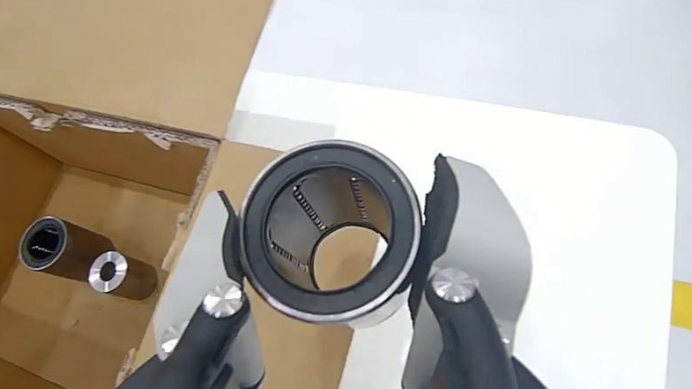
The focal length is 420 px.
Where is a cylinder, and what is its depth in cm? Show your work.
Location: (58, 248)
Edges: (23, 235), (91, 262)
Apparent span = √((91 - 23)² + (262 - 235)²) = 73 px
Actual span ≈ 6.4 cm
Distance from the camera = focal length × actual span / apparent span = 420 × 6.4 / 73 = 36.8 cm
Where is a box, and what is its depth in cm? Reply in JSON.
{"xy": [85, 95], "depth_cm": 31.2}
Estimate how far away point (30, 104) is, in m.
0.332
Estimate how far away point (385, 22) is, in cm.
133.1
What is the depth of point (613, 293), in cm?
34.6
